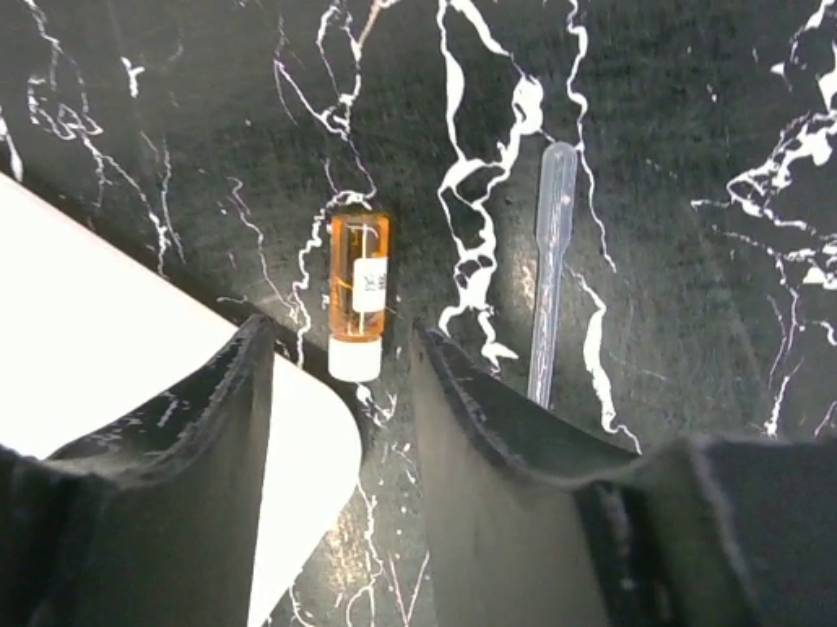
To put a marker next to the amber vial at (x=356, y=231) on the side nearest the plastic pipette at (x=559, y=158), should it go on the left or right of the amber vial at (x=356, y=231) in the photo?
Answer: Right
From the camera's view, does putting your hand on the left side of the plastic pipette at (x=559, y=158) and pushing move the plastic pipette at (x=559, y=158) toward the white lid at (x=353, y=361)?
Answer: No
